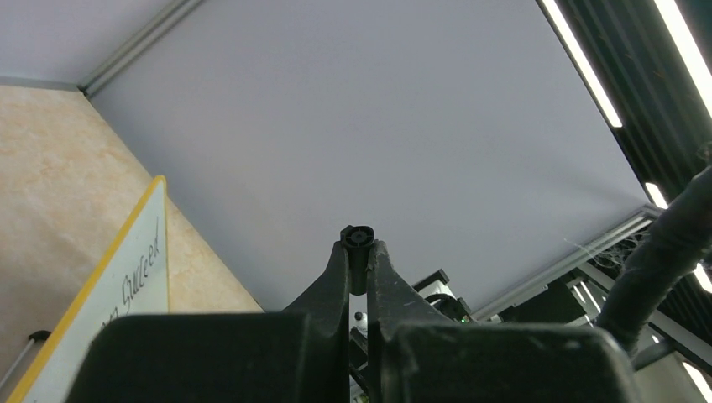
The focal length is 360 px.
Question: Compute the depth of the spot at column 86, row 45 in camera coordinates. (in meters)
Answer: 0.737 meters

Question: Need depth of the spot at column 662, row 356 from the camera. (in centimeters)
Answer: 347.1 centimeters

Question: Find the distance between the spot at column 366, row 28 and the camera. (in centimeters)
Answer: 81.9 centimeters

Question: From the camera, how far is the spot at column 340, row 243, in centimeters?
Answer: 13.6 centimeters

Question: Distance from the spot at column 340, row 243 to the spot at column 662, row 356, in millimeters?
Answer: 4668 millimeters

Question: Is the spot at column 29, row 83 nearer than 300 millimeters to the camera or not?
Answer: No

